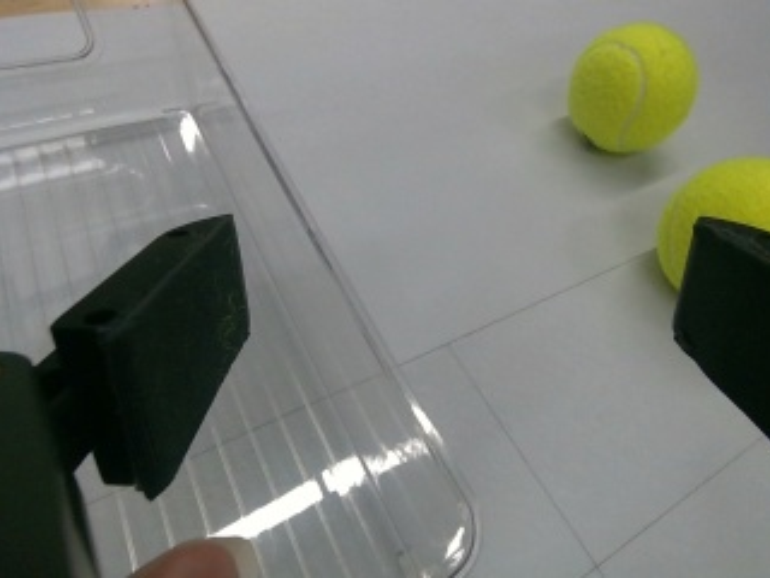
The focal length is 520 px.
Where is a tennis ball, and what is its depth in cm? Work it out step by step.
Position in the image: (636, 68)
Opposite edges: (590, 44), (675, 129)
Apparent span = √((675 - 590)² + (129 - 44)²) = 120 px
Actual span ≈ 6.3 cm
Distance from the camera = focal length × actual span / apparent span = 520 × 6.3 / 120 = 27.3 cm
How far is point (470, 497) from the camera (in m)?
0.173
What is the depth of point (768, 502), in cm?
18.7
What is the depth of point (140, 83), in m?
0.283
